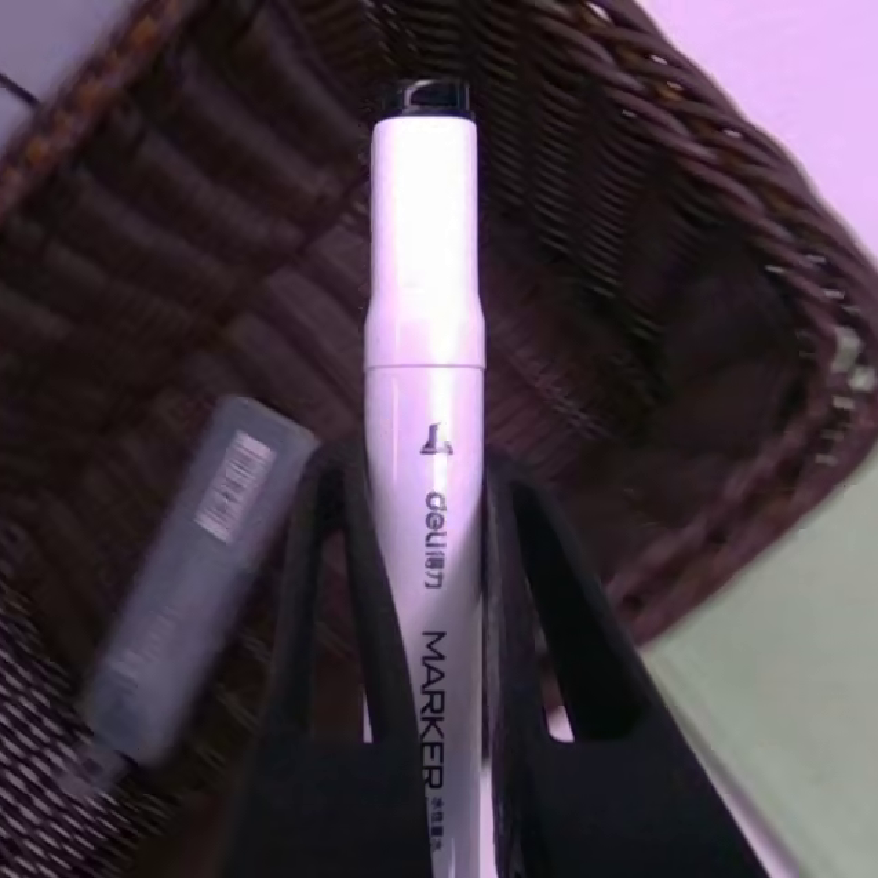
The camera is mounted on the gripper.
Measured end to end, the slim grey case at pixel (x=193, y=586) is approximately 14.8 centimetres.
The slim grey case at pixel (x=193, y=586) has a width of 3.7 centimetres.
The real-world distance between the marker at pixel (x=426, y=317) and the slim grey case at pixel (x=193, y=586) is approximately 19.3 centimetres.
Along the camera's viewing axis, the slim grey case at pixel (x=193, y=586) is 29.2 centimetres out.
